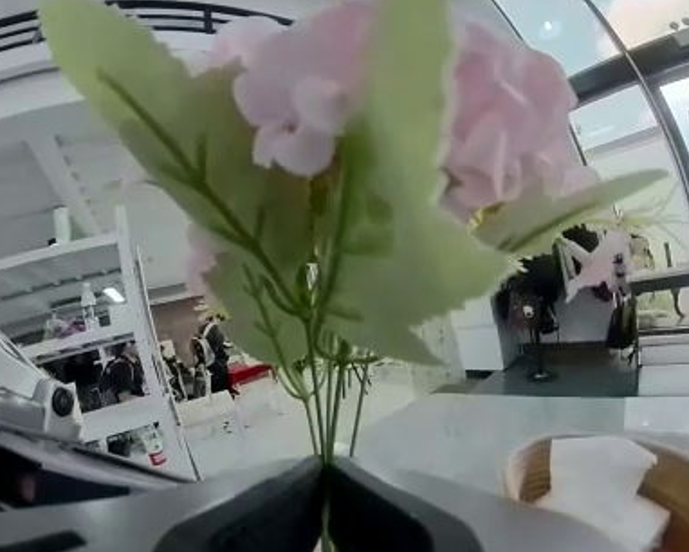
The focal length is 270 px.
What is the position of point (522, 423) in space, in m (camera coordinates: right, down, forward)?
(0.312, 0.240, 0.381)

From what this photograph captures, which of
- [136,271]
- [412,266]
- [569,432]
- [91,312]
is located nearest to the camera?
[412,266]

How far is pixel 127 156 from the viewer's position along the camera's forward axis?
72.55 inches

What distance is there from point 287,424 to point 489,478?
338.3 centimetres

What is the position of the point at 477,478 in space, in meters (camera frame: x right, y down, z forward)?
(0.181, 0.259, 0.279)

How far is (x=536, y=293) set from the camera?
2029 millimetres

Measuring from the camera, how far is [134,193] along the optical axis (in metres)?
2.32

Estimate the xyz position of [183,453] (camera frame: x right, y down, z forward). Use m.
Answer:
(-0.769, 0.823, 0.987)

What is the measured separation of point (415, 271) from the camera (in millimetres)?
107

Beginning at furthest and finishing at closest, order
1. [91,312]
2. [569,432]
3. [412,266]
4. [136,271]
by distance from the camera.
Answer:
[136,271] > [91,312] > [569,432] > [412,266]

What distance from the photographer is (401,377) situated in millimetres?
3955

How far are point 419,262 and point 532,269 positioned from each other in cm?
242.5

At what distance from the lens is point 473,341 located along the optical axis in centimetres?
277.6

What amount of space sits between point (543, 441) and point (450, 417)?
30.0 cm

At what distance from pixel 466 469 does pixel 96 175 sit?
9.988 feet

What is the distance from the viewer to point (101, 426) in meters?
0.86

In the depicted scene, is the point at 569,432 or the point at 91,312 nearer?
the point at 569,432

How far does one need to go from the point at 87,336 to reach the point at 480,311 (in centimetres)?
311.7

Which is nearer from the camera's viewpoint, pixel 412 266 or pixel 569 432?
pixel 412 266

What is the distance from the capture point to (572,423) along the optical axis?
331 millimetres

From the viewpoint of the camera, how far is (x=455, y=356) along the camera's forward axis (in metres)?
3.00

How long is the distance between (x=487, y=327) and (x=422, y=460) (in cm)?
265.1
